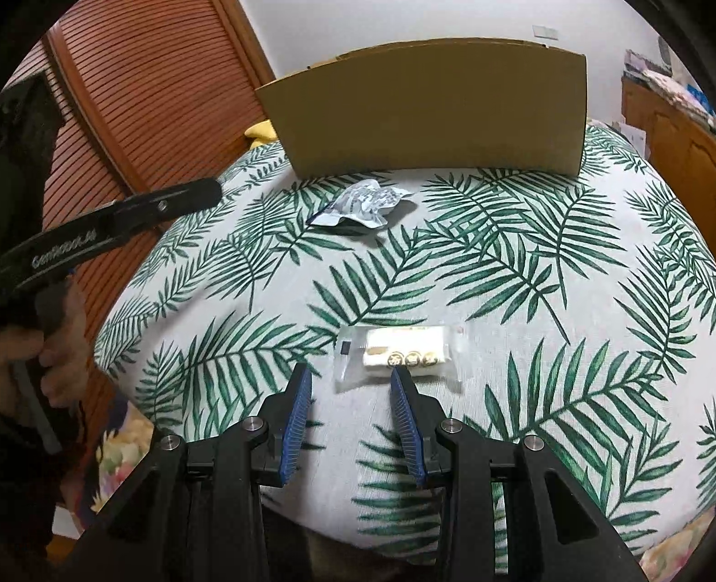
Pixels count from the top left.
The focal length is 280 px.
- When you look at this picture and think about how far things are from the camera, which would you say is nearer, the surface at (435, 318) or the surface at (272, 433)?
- The surface at (272, 433)
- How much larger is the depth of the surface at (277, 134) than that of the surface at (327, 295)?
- 3.1 in
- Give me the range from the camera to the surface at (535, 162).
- 8.0 in
